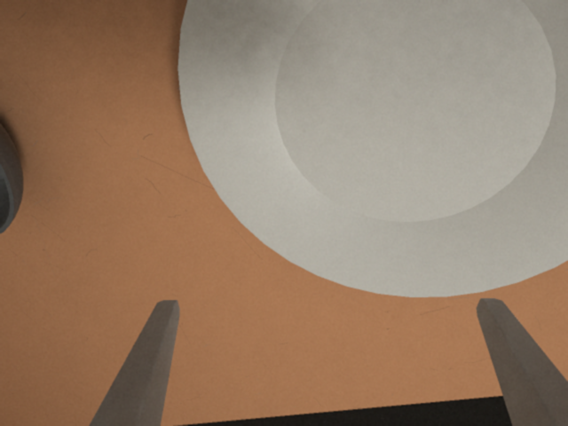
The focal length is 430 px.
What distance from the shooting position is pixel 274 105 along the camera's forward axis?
22.2 cm

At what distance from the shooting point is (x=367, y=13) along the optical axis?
0.610ft

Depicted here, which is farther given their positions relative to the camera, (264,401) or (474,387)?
(264,401)

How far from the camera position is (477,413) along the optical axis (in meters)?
1.520

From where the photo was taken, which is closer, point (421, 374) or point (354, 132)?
point (354, 132)

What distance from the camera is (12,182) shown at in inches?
10.42

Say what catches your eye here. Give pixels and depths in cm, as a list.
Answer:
- plate (387, 135): 21.5 cm

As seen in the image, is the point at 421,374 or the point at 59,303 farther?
the point at 59,303

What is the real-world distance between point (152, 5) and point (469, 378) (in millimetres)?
307

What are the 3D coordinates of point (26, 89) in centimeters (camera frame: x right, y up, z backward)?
(-15.7, 7.5, -26.4)

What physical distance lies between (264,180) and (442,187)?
0.095 metres

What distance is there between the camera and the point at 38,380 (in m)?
0.501

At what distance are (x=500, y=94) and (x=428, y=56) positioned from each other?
3.6 centimetres

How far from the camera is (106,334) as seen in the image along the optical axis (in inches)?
15.83

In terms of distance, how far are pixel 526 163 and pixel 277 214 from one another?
13.0 centimetres

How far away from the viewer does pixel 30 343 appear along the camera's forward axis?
454mm

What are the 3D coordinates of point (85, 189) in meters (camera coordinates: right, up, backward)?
(-0.137, 0.016, -0.300)

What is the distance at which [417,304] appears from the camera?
279 mm
